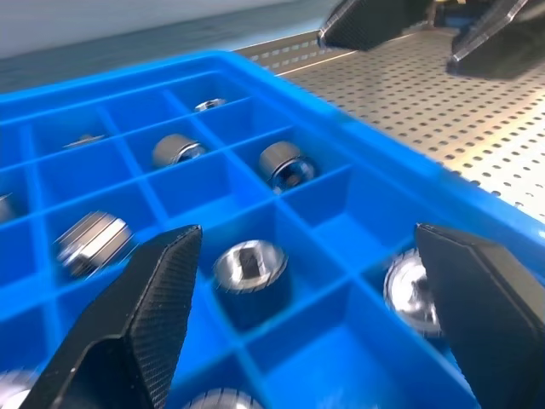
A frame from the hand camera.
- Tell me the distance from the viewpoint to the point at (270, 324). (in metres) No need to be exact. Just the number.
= 0.12
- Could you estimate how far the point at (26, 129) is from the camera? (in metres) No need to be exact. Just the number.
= 0.23
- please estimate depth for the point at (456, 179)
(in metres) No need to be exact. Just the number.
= 0.14
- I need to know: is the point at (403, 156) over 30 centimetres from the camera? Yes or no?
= No
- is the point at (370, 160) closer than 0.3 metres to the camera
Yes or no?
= Yes
